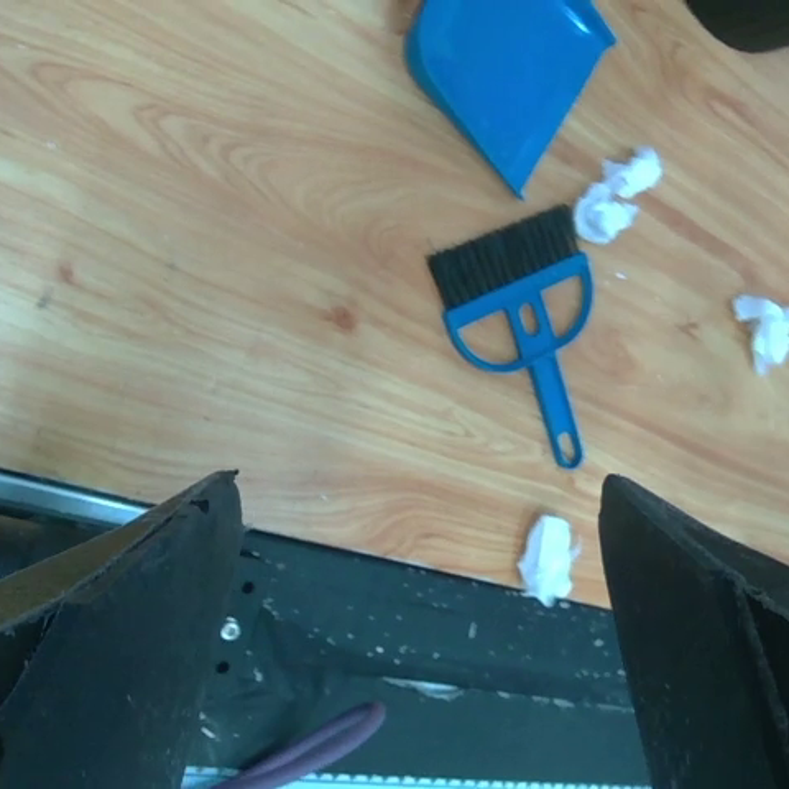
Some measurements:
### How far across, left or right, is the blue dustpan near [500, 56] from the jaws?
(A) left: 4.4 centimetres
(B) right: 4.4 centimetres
B

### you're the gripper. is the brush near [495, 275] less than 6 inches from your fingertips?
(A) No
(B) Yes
A

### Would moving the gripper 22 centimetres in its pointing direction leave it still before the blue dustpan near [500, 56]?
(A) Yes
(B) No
A

